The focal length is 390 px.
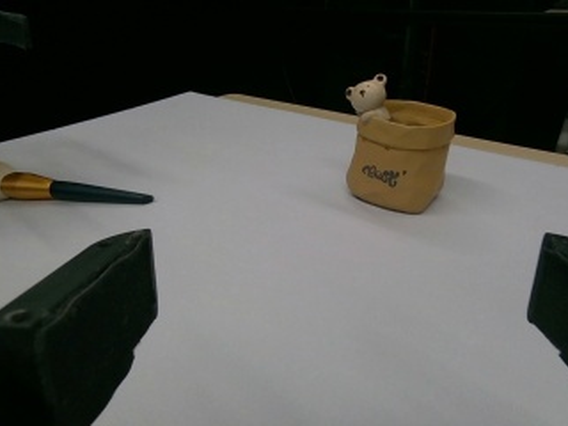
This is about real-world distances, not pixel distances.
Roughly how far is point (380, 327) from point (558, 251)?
15.3 centimetres

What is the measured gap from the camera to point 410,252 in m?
0.274

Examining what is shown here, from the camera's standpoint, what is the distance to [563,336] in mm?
75

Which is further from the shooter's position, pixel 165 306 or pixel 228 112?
pixel 228 112

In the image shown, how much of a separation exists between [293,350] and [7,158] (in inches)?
18.05

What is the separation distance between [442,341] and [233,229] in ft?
0.586

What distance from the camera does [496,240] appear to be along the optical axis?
0.914 ft

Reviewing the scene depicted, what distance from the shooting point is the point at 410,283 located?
246 mm

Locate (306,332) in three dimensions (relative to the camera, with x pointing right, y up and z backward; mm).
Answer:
(13, -68, -218)

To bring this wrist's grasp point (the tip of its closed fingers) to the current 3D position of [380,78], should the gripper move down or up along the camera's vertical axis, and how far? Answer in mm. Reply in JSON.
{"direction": "up", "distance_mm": 114}

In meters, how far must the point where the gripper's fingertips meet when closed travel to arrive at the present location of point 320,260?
0.165

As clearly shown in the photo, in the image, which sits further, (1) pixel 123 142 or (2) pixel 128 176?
(1) pixel 123 142

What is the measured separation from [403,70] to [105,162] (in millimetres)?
1573

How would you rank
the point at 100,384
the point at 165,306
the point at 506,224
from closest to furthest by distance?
1. the point at 100,384
2. the point at 165,306
3. the point at 506,224

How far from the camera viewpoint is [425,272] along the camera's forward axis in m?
0.254

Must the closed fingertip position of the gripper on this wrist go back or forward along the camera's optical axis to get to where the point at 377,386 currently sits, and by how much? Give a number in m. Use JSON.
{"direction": "forward", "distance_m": 0.074}

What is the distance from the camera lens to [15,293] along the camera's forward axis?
267 mm

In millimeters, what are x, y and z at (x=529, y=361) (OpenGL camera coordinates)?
(125, -75, -189)

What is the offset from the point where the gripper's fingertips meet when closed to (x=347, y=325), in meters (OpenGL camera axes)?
(0.022, -0.058, -0.109)

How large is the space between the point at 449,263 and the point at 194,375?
7.01 inches

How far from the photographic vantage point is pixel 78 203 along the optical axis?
1.222 ft

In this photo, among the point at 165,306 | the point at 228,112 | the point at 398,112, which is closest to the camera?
the point at 165,306

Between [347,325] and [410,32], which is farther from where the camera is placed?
[410,32]

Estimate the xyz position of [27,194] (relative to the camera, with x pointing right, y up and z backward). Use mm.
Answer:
(-241, 18, -374)

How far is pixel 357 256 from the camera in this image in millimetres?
275

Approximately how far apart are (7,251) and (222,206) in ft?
0.557

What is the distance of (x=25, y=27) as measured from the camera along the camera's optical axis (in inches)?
12.99
